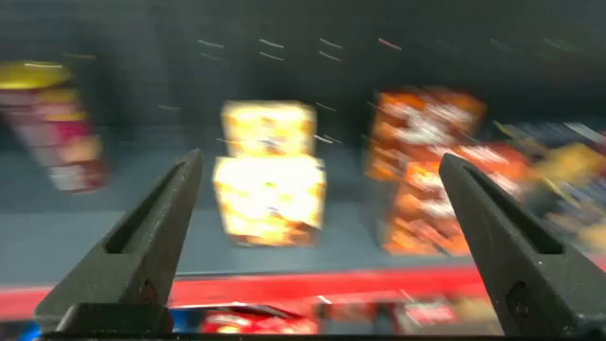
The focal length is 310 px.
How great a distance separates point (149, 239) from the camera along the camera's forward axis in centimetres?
7.8

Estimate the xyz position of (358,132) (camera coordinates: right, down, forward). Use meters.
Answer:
(0.118, -0.073, 0.615)

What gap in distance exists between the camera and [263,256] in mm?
451

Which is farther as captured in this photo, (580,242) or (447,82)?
(447,82)

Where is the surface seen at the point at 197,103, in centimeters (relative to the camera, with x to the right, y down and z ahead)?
(-17.9, -11.6, 55.7)

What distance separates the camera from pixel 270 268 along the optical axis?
0.437 metres

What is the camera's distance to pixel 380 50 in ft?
1.668

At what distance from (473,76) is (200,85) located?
47.4 cm

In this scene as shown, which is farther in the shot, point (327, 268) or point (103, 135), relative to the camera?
point (103, 135)

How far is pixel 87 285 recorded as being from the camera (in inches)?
2.57

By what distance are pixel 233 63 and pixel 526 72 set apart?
50.4 cm

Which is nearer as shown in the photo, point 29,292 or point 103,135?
point 29,292

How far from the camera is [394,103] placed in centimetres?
46.2

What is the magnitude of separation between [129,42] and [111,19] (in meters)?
0.036

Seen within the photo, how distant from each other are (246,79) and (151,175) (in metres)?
0.247

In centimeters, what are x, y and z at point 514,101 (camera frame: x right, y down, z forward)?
(40.3, -12.5, 57.6)

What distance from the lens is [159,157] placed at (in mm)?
606

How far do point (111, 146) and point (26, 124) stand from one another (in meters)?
0.176

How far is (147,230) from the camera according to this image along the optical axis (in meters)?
0.081

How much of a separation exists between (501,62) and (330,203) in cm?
37.6

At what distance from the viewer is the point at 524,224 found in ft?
0.284
